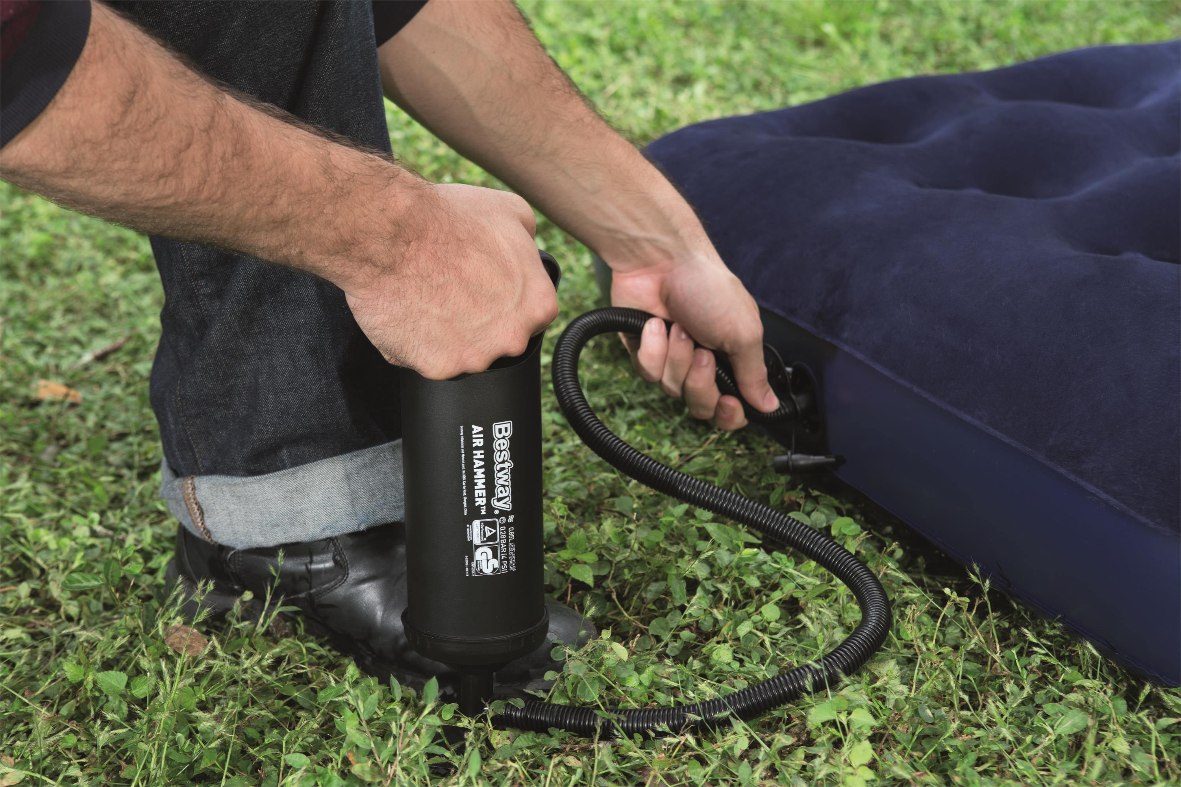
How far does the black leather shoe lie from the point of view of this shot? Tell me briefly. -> About 92.8 cm from the camera.
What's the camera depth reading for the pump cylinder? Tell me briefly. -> About 83.9 cm.
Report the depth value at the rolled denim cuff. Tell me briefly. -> Roughly 92.6 cm from the viewpoint.
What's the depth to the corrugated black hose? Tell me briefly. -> Depth: 96.5 cm.
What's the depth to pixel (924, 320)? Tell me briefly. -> 93.5 cm, roughly.
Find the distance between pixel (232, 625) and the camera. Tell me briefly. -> It's about 93.9 cm away.
